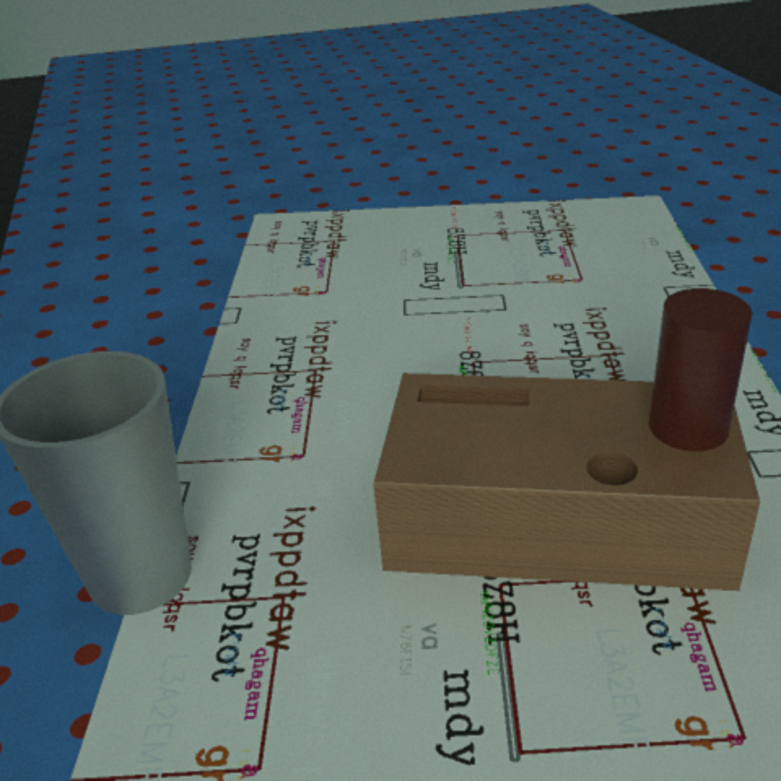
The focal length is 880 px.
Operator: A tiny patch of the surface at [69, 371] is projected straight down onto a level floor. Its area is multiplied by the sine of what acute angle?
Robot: about 6 deg
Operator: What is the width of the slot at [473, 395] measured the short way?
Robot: about 1.4 centimetres
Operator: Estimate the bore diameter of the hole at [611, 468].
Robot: about 2.2 centimetres
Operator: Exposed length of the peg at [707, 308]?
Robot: about 6.3 centimetres
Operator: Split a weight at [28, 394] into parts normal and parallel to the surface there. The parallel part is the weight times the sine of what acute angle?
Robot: about 84 deg
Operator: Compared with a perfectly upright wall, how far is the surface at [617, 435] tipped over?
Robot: about 90 deg
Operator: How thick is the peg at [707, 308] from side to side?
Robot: about 3.6 centimetres
